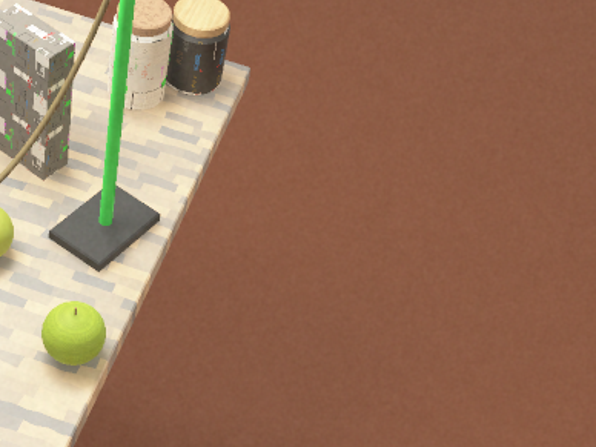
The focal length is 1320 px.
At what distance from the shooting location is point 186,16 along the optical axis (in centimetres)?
155.0

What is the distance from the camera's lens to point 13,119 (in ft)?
4.737

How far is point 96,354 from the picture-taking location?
1.291m

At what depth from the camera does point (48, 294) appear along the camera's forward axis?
136.5cm

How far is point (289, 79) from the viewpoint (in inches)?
115.72
